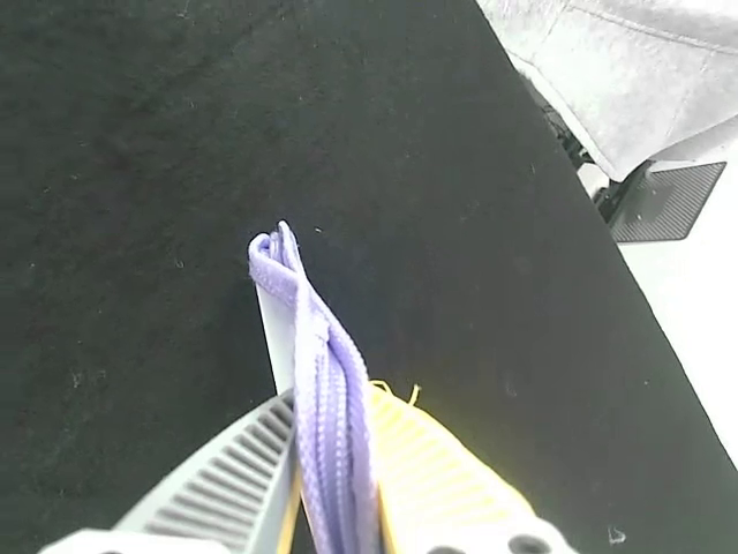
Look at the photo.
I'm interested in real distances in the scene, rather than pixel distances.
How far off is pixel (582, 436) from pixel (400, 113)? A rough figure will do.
0.33 meters
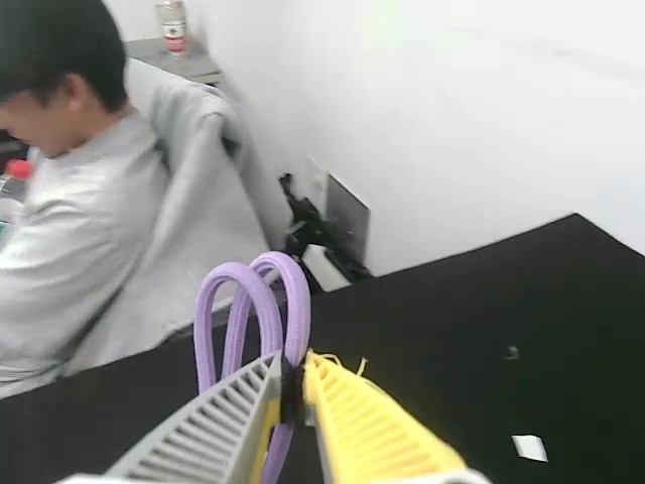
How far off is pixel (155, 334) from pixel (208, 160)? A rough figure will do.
0.25 meters
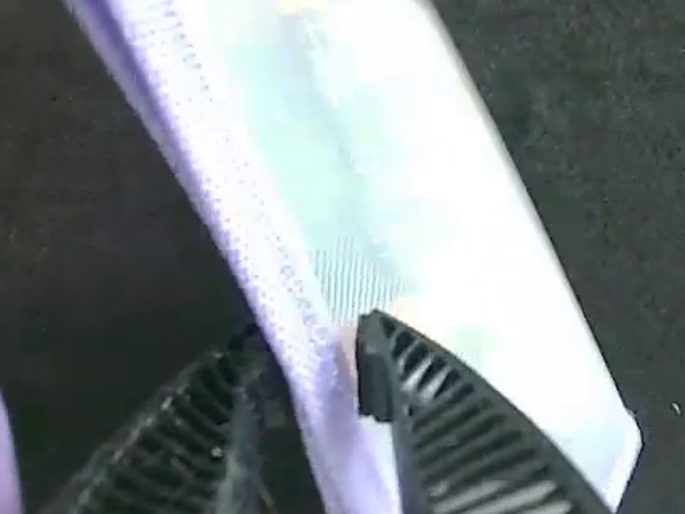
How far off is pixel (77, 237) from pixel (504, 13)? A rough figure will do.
0.14 meters
